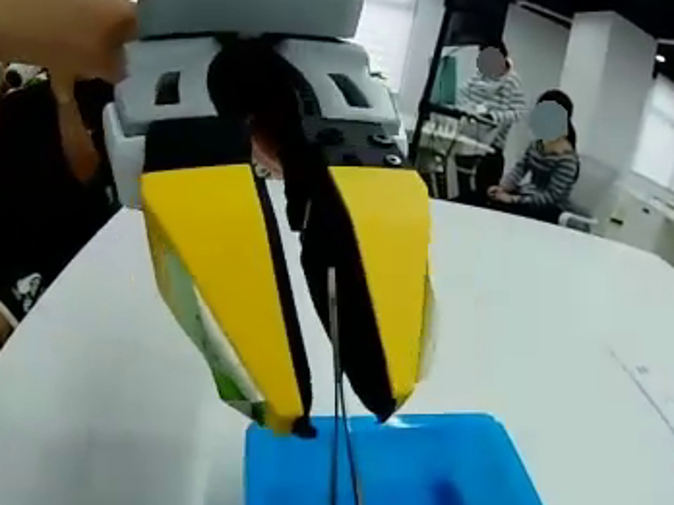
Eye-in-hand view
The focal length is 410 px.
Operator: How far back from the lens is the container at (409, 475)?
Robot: Close to 18.2cm.
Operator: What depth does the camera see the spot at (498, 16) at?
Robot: 145.2cm or so.
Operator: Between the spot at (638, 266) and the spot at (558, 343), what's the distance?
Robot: About 55.1cm.
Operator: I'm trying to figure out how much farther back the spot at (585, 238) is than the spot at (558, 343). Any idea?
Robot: I'd say 41.9cm.
